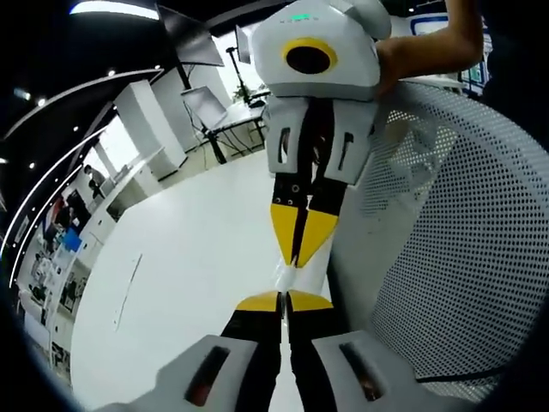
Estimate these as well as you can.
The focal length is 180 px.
### Point to a white table, then give the depth in millimeters. Answer 'n/a' if you can't see it.
[189, 257], 401 millimeters

### I need the actual distance from the spot at [192, 278] to the spot at [180, 169], not the on-screen one. Give it in millimeters. Leave out the unit.
4378

### Is it more than 2500 millimeters from the camera to the spot at [201, 81]? Answer yes or no.
Yes

